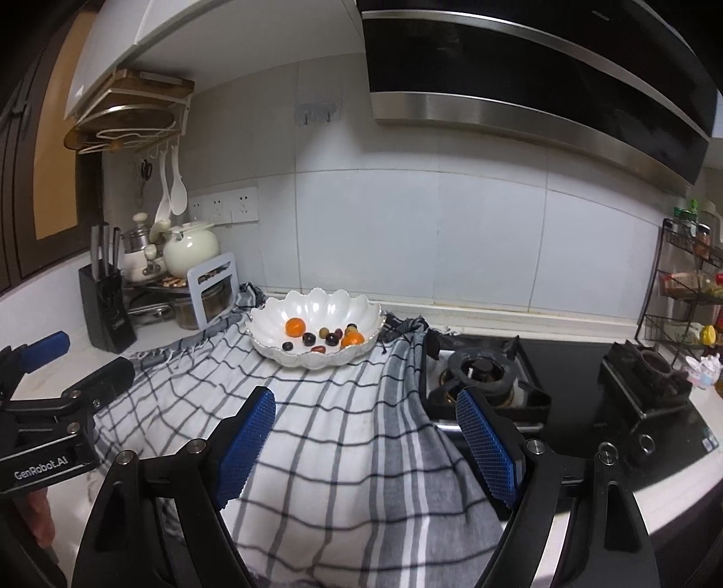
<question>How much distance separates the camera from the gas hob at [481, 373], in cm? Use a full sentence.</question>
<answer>The gas hob at [481, 373] sits 40.7 centimetres from the camera.</answer>
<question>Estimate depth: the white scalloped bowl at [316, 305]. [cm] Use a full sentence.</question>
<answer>In camera coordinates, the white scalloped bowl at [316, 305] has a depth of 66.2 centimetres.</answer>
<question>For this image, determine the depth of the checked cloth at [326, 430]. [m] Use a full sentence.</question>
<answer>The checked cloth at [326, 430] appears at a camera distance of 0.366 metres.</answer>
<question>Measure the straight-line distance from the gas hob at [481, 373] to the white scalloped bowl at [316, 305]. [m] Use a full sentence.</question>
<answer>The direct distance between the gas hob at [481, 373] and the white scalloped bowl at [316, 305] works out to 0.409 metres.</answer>
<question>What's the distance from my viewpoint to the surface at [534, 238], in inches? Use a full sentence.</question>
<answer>The camera is separated from the surface at [534, 238] by 21.5 inches.</answer>
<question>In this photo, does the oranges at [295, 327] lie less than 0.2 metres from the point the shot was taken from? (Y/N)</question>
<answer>N.</answer>
